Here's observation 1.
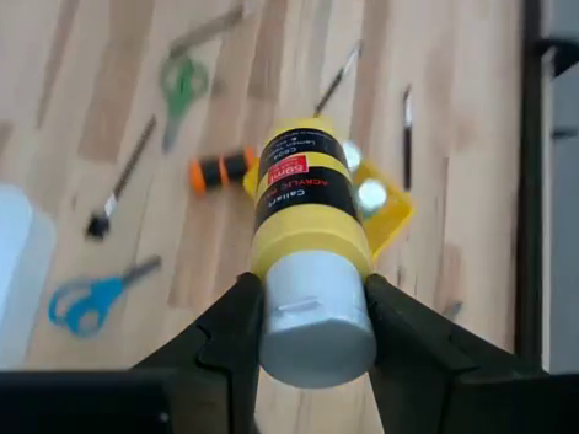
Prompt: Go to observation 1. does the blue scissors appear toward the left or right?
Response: left

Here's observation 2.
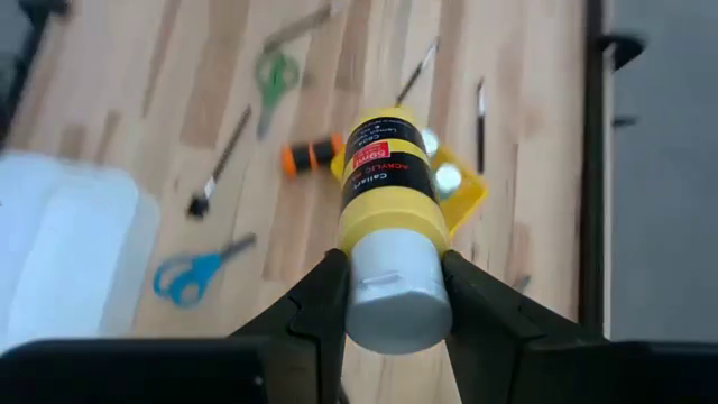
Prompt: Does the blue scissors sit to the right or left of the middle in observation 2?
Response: left

